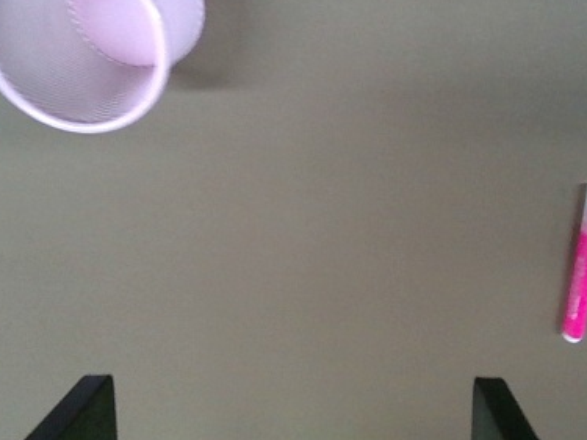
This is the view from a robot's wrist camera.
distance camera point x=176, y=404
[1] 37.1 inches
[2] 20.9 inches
2
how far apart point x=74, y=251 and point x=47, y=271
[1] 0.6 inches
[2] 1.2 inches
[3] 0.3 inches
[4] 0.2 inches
2
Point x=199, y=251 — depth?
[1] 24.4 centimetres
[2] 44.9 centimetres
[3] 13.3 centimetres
2
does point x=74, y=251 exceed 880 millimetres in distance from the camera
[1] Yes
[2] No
2
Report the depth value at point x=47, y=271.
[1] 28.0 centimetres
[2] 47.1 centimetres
2
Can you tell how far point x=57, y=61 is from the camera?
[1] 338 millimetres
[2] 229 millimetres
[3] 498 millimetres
1
